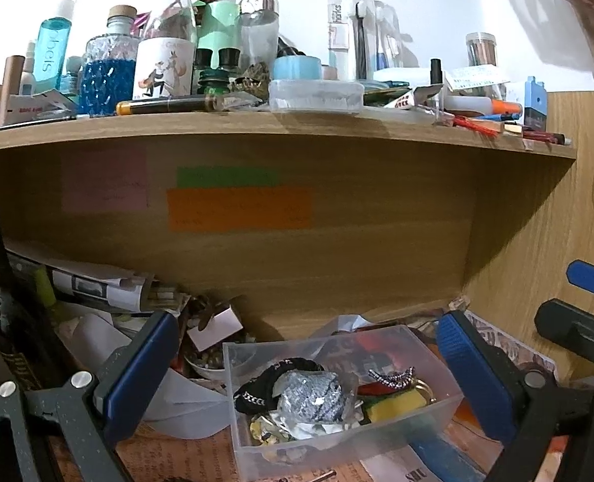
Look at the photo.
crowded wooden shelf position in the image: (257, 125)
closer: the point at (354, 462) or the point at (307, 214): the point at (354, 462)
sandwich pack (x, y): not found
